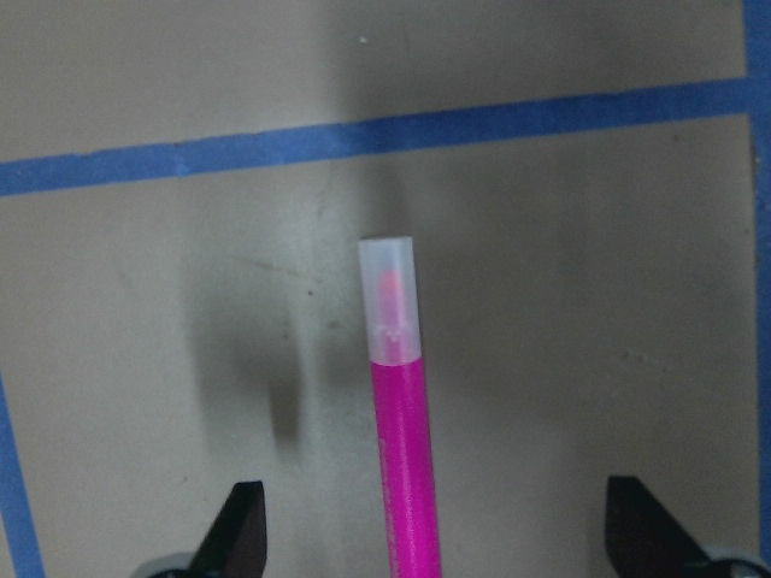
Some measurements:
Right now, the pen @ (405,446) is 1.7 cm from the gripper tips.
